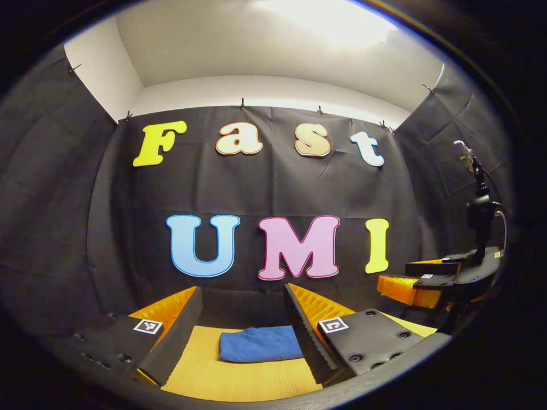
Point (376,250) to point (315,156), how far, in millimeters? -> Roughly 495 mm.
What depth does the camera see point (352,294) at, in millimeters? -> That's 601 mm.
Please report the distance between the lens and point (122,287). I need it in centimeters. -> Depth: 51.3 cm.
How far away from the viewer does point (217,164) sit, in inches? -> That's 26.5 in.
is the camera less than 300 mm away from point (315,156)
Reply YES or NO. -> NO
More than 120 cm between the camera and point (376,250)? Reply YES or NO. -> NO
